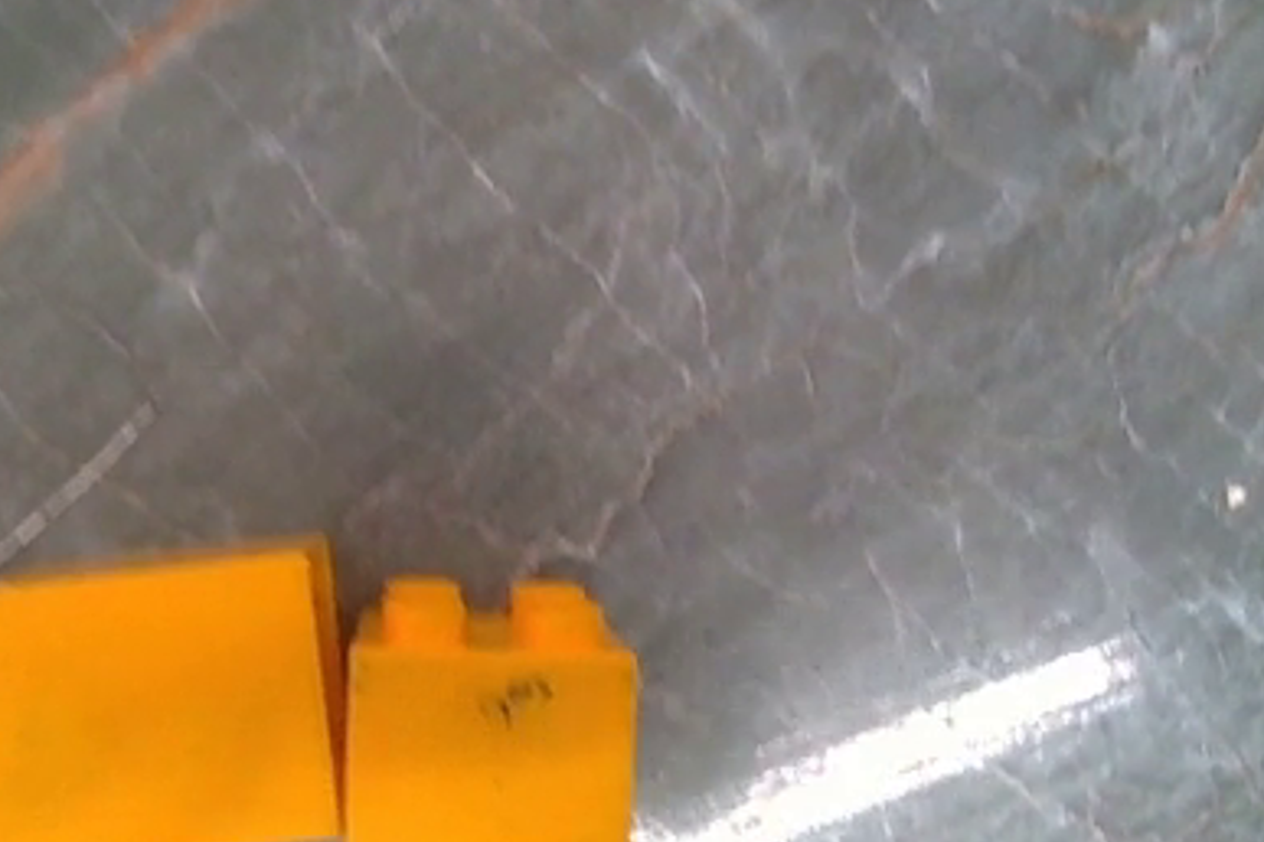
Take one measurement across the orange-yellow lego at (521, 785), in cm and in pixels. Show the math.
Real size ≈ 3.1 cm
Endpoints: (346, 780), (630, 789)
Apparent size = √((630 - 346)² + (789 - 780)²) = 284 px
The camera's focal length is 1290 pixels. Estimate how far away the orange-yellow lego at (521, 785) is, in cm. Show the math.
Depth = focal length × real size / apparent size = 1290 × 3.1 / 284 = 14.1 cm
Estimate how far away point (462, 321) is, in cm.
16.9
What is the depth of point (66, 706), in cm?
13.7
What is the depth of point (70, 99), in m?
0.164
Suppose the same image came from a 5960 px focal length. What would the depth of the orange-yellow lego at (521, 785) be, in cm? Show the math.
Depth = focal length × real size / apparent size = 5960 × 3.1 / 284 = 65.1 cm
